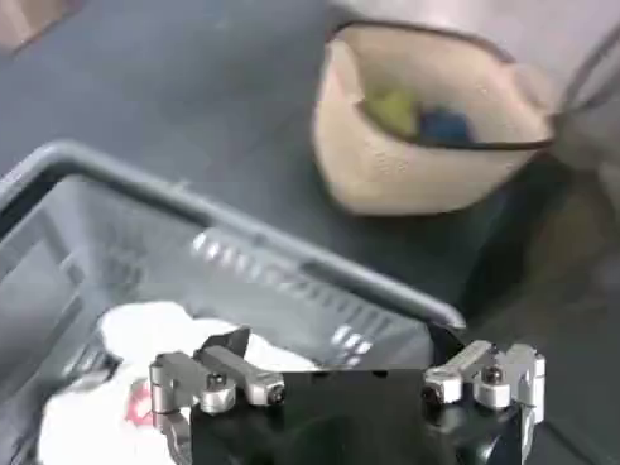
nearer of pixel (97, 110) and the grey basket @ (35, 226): grey basket @ (35, 226)
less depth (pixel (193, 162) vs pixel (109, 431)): pixel (109, 431)
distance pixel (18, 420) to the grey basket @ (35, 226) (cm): 22.2
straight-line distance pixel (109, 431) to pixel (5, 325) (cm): 15.8
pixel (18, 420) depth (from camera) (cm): 47.3
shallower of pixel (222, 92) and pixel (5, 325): pixel (5, 325)
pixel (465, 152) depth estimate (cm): 62.3
